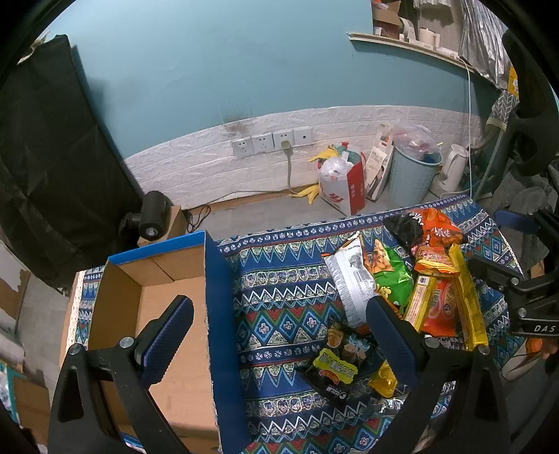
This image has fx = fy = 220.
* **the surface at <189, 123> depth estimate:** 709mm
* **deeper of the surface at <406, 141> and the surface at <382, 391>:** the surface at <406, 141>
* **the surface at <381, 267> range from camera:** 304mm
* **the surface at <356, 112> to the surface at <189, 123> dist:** 678mm
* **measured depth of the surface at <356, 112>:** 743mm
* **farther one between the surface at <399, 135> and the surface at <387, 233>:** the surface at <399, 135>
